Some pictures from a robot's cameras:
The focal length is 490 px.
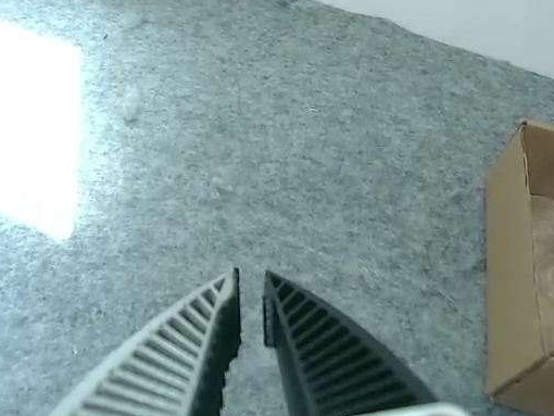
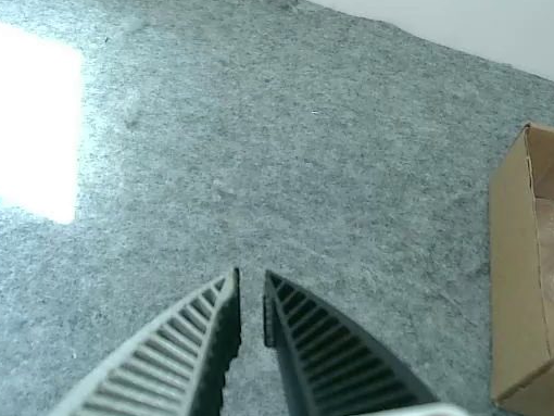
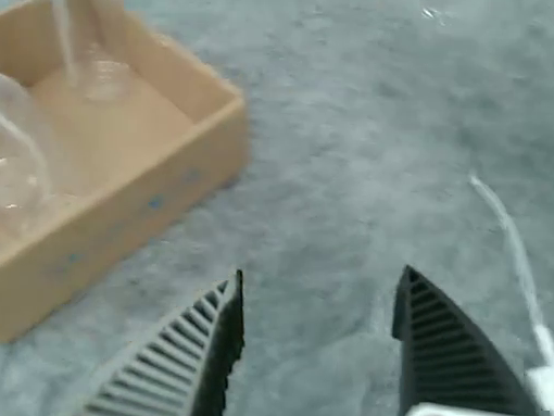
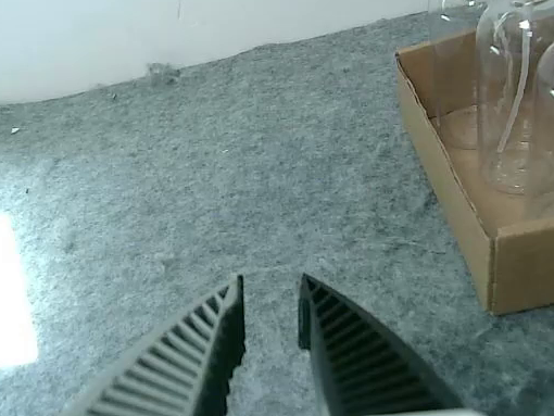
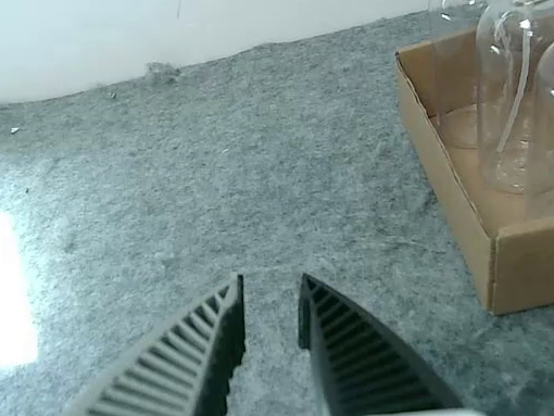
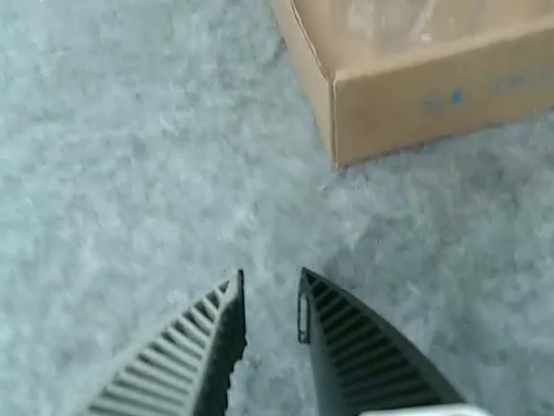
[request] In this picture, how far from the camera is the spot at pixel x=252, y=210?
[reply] Approx. 23.4 cm.
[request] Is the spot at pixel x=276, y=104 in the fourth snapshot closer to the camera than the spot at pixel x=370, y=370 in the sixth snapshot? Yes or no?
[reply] No.
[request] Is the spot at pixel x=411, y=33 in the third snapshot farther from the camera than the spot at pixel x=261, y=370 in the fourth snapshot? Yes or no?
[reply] Yes.
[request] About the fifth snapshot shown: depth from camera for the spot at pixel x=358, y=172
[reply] Approx. 34.6 cm.
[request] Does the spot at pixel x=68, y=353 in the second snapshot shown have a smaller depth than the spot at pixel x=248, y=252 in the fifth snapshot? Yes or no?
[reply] Yes.
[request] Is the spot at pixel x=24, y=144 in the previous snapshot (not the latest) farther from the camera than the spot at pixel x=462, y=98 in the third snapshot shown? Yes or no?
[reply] Yes.
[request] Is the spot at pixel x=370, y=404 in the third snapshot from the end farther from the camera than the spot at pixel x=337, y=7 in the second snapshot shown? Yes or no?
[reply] No.
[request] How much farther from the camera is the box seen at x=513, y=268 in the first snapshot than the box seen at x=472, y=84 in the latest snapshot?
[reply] 7.6 cm.
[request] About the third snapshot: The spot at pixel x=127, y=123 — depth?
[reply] Approx. 34.1 cm.
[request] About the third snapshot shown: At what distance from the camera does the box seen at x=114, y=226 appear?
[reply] Approx. 25.8 cm.
